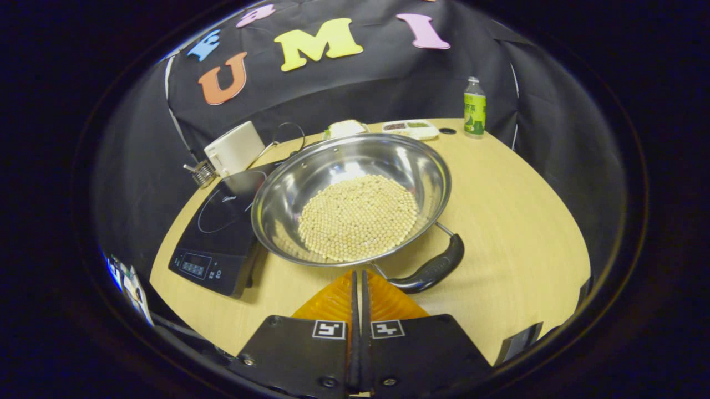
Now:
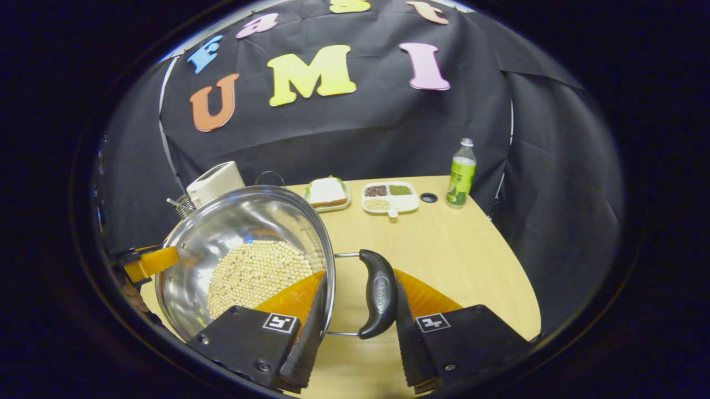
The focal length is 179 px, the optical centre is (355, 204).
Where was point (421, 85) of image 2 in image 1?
[423, 45]
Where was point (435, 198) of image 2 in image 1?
[453, 131]
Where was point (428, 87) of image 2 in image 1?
[430, 47]
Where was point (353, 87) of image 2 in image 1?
[360, 49]
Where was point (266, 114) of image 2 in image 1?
[278, 80]
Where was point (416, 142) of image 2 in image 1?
[427, 91]
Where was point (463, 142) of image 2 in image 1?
[470, 78]
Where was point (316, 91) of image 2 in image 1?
[325, 54]
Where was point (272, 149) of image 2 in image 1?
[288, 108]
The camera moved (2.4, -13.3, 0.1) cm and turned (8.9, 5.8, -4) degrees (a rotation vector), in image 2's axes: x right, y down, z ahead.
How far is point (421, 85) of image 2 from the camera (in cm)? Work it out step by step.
Match in image 1: (423, 45)
Lens distortion: too large to triangulate
Estimated depth ≈ 52.4 cm
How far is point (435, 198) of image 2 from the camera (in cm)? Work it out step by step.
Match in image 1: (453, 131)
Lens distortion: too large to triangulate
Estimated depth ≈ 49.4 cm
